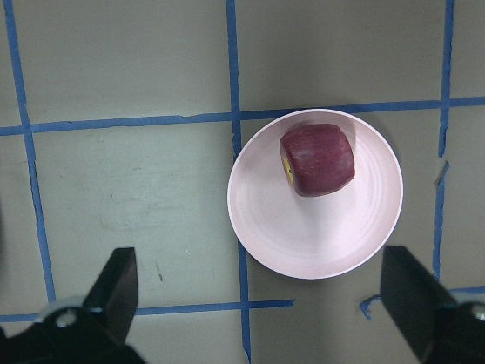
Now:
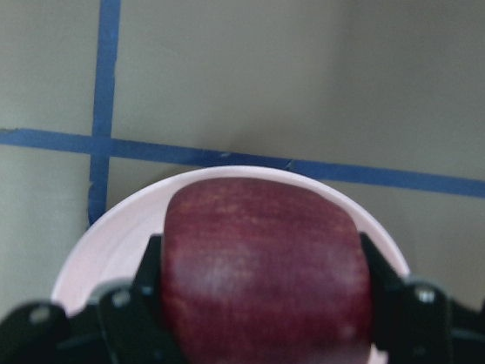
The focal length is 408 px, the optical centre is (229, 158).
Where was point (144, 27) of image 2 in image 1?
[248, 58]
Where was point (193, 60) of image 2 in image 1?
[272, 69]
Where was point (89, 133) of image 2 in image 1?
[230, 111]
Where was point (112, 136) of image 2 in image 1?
[240, 110]
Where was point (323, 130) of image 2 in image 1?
[337, 90]
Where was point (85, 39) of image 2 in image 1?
[223, 69]
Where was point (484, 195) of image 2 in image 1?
[423, 107]
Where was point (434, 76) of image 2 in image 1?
[385, 55]
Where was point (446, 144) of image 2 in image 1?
[398, 85]
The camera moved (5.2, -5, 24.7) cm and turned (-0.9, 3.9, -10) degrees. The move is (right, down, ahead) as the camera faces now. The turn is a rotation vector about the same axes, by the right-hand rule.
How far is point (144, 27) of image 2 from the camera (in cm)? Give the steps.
Match in image 1: (248, 58)
Lens distortion: small
Corrected for the turn = (248, 58) rotated by (0.9, -3.9, 10) degrees = (238, 54)
Disparity in x = 238 - 144 = 94 px
Pixels from centre = 238 - 229 = 9 px
Depth = (focal length × move right - pixels from centre × move ahead) / disparity = (408 × 5.2 - 9 × 24.7) / 94 = (2121.6 - 222.3) / 94 = 1899.3 / 94 = 20.2 cm
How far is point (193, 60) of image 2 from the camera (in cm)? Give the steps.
Match in image 1: (272, 69)
Lens distortion: small
Corrected for the turn = (272, 69) rotated by (0.9, -3.9, 10) degrees = (260, 69)
Disparity in x = 260 - 193 = 67 px
Pixels from centre = 260 - 229 = 31 px
Depth = (focal length × move right - pixels from centre × move ahead) / disparity = (408 × 5.2 - 31 × 24.7) / 67 = (2121.6 - 765.7) / 67 = 1355.9 / 67 = 20.2 cm
